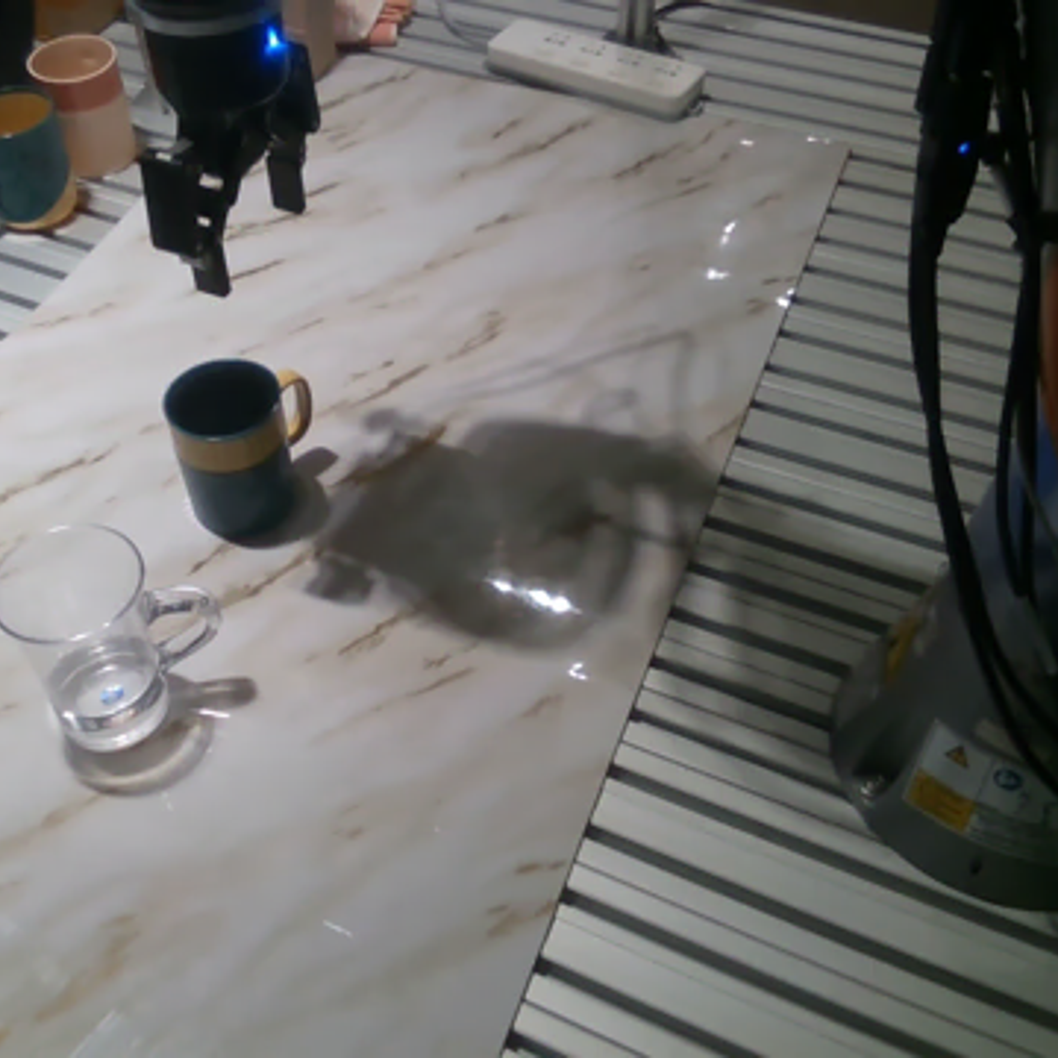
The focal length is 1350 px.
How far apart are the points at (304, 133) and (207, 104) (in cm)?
12.1
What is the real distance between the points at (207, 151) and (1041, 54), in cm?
42.6
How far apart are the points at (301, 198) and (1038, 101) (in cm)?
46.7
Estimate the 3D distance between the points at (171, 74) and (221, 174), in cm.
6.6
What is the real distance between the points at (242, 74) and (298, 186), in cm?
13.4
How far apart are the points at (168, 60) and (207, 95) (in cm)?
2.6
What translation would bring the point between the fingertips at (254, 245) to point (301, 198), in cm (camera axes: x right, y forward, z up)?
2.8, 1.4, 3.2
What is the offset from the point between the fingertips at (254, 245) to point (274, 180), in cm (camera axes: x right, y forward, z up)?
1.1, 1.4, 4.3
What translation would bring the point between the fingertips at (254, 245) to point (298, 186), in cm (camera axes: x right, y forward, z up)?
2.6, 0.8, 3.8
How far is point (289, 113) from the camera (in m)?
0.834
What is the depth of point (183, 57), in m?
0.705
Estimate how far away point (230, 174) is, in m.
0.755
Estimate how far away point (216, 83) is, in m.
0.713
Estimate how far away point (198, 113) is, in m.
0.727
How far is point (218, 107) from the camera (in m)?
0.723
